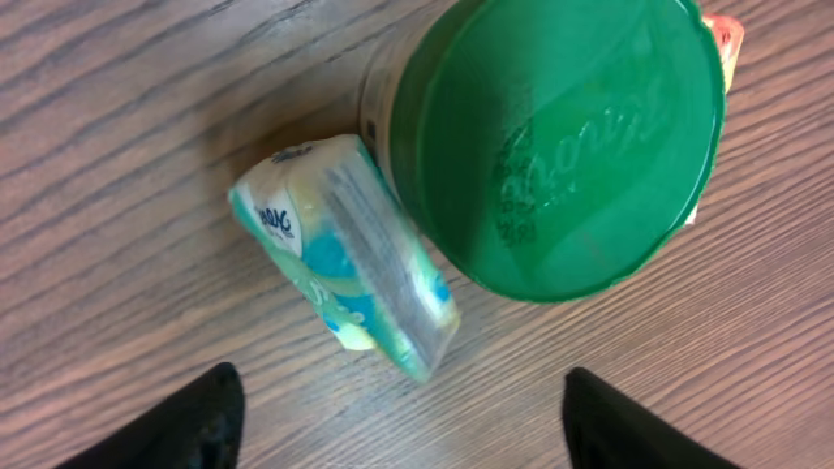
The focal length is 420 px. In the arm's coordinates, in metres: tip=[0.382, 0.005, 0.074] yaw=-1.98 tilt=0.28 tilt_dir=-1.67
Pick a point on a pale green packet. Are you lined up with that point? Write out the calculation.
Pale green packet: pixel (314, 203)
Where the gripper would land: (360, 254)
Offset right in the picture: about -0.017 m
Offset up in the picture: about 0.037 m
Picture right, in the arm's axes = (cos(yaw), sin(yaw)) = (cos(-1.98), sin(-1.98)) = (-0.398, -0.917)
Picture up, in the arm's axes = (-sin(yaw), cos(yaw)) = (0.917, -0.398)
Move = offset right * picture right + offset up * picture up = -0.017 * (-0.398, -0.917) + 0.037 * (0.917, -0.398) = (0.041, 0.001) m
Goal = tip + move = (0.382, 0.005) + (0.041, 0.001) = (0.423, 0.006) m
Distance to move = sqrt(0.041^2 + 0.001^2) = 0.041 m
Lined up (within 0.02 m)? 0.041 >= 0.02, so no
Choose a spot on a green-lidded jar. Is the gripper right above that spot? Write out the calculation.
Green-lidded jar: pixel (542, 102)
Where the gripper would land: (360, 254)
Offset right in the picture: about 0.024 m
Offset up in the picture: about 0.061 m
Picture right, in the arm's axes = (cos(yaw), sin(yaw)) = (cos(-1.98), sin(-1.98)) = (-0.398, -0.917)
Picture up, in the arm's axes = (-sin(yaw), cos(yaw)) = (0.917, -0.398)
Move = offset right * picture right + offset up * picture up = 0.024 * (-0.398, -0.917) + 0.061 * (0.917, -0.398) = (0.046, -0.046) m
Goal = tip + move = (0.382, 0.005) + (0.046, -0.046) = (0.428, -0.041) m
Distance to move = sqrt(0.046^2 + (-0.046)^2) = 0.065 m
Lined up (within 0.02 m)? 0.065 >= 0.02, so no
